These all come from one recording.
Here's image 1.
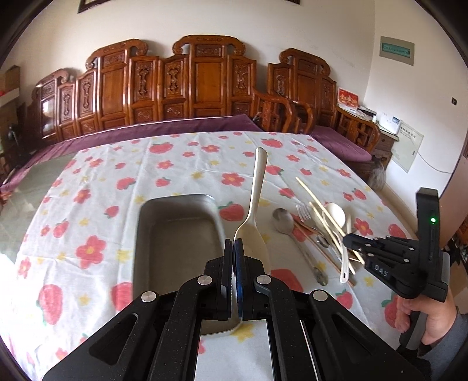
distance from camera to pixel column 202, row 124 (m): 1.032
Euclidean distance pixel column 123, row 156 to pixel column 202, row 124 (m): 0.662
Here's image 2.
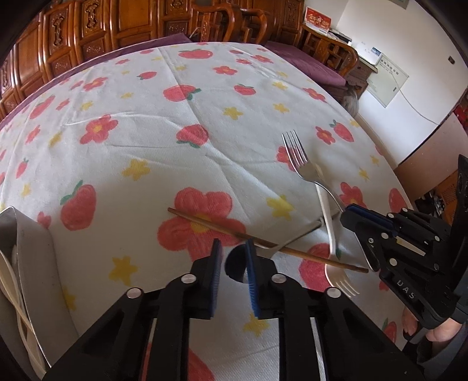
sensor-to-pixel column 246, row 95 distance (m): 0.239
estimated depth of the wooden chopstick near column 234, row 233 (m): 0.145
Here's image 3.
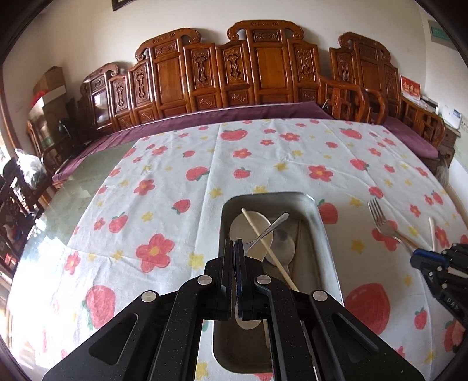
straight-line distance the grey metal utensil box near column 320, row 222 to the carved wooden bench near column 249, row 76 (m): 1.149
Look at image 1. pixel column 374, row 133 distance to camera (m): 0.964
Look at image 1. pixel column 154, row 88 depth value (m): 0.980
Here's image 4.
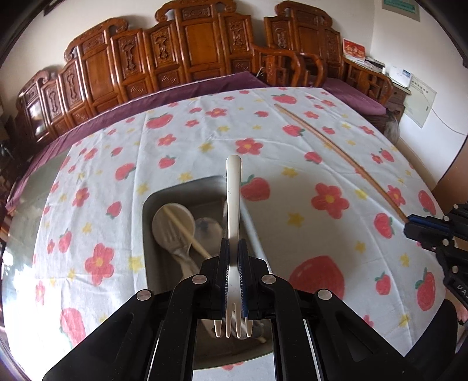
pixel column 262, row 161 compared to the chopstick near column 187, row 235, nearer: chopstick near column 187, row 235
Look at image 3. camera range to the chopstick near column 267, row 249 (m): 0.205
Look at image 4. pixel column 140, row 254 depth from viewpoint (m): 0.222
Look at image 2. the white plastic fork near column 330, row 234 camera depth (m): 0.157
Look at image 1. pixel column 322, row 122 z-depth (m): 1.368
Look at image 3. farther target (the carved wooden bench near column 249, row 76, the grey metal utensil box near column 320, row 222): carved wooden bench
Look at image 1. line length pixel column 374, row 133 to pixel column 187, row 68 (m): 1.418
